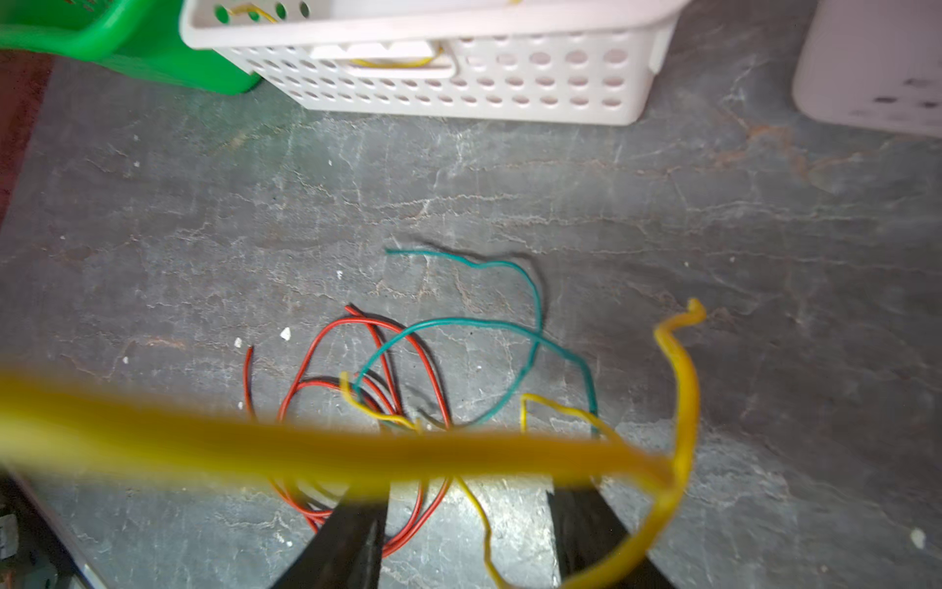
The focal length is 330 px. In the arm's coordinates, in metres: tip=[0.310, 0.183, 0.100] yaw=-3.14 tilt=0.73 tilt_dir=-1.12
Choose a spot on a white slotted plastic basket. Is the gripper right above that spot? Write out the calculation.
White slotted plastic basket: pixel (535, 60)
Where the gripper would land: (525, 421)
Gap right in the image ~ 0.018 m
Gap up in the image ~ 0.148 m
Image right, in the arm's axes = (cos(yaw), sin(yaw)) = (cos(-3.14), sin(-3.14)) = (-1.000, -0.002)
Image up, in the arm's axes = (-sin(yaw), cos(yaw)) = (0.002, -1.000)
Move = gap right * image right + gap up * image up = 0.018 * (-1.000, -0.002) + 0.148 * (0.002, -1.000) = (-0.018, -0.148) m
Target = tip + move = (0.310, 0.183) + (-0.018, -0.148) = (0.292, 0.035) m
Length of the move = sqrt((-0.018)**2 + (-0.148)**2) = 0.149 m
Lined up (within 0.02 m)? 0.149 >= 0.02, so no
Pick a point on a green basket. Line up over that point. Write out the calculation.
Green basket: pixel (116, 33)
Where the gripper would land: (525, 421)
Gap right in the image ~ -0.209 m
Gap up in the image ~ 0.196 m
Image right, in the arm's axes = (cos(yaw), sin(yaw)) = (cos(-3.14), sin(-3.14)) = (-1.000, -0.002)
Image up, in the arm's axes = (-sin(yaw), cos(yaw)) = (0.002, -1.000)
Move = gap right * image right + gap up * image up = -0.209 * (-1.000, -0.002) + 0.196 * (0.002, -1.000) = (0.209, -0.196) m
Target = tip + move = (0.310, 0.183) + (0.209, -0.196) = (0.519, -0.013) m
Length of the move = sqrt(0.209**2 + (-0.196)**2) = 0.287 m
Lined up already (within 0.02 m)? 0.287 >= 0.02, so no
